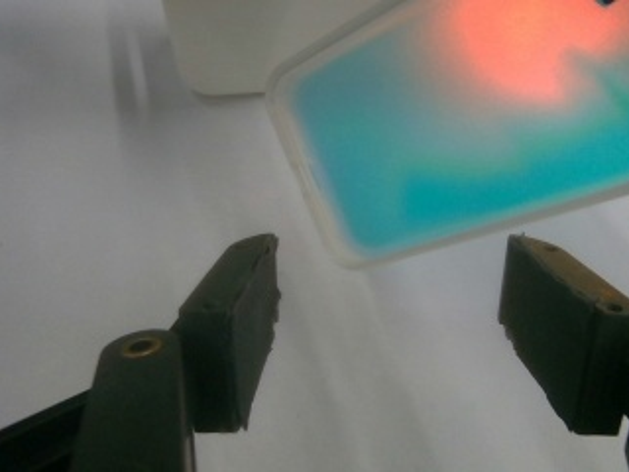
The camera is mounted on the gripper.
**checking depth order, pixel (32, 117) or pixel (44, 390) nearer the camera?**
Looks like pixel (44, 390).

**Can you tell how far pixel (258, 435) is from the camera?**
Roughly 163 mm.

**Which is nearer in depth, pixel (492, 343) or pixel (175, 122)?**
That would be pixel (492, 343).

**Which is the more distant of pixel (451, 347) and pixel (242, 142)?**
Pixel (242, 142) is the more distant one.

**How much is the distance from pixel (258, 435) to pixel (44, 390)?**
Just about 80 mm.

